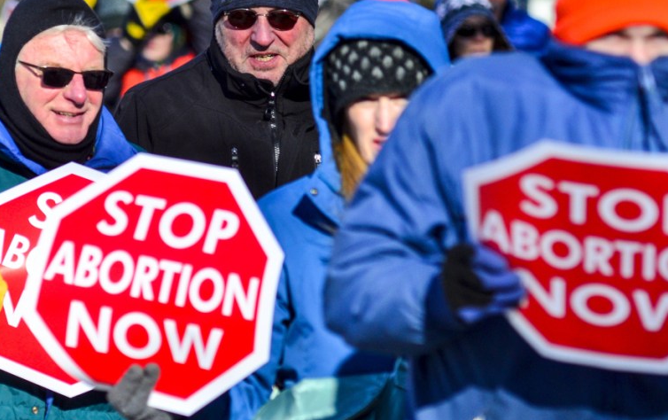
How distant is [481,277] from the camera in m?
5.13

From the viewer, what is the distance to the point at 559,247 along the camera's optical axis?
5.24 meters

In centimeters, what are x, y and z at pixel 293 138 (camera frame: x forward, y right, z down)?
(1056, -14, -24)

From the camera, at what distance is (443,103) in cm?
556

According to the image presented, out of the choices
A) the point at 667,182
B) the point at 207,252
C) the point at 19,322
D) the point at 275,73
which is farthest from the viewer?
the point at 275,73

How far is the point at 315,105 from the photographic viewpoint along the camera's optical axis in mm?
7607

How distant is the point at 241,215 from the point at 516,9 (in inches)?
291

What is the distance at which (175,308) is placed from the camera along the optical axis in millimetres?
7015

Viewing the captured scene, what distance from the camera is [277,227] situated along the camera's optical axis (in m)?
7.55

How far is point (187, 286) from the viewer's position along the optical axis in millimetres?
7015

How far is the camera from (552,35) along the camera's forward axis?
5752 millimetres

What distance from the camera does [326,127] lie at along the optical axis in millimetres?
7538

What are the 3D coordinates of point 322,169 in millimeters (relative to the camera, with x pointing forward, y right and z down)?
(7464, -26, -96)

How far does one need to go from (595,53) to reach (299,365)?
2036 mm

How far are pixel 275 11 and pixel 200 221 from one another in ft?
12.4

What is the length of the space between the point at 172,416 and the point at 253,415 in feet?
1.61

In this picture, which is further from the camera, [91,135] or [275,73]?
[275,73]

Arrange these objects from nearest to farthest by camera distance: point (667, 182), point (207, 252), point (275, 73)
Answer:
1. point (667, 182)
2. point (207, 252)
3. point (275, 73)

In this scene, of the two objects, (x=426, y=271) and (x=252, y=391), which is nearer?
(x=426, y=271)

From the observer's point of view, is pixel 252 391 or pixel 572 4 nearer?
pixel 572 4

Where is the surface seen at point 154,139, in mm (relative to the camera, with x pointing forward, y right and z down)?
(10813, -620, -244)

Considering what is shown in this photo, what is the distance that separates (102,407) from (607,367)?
3.55m

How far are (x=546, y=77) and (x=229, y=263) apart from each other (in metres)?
1.63
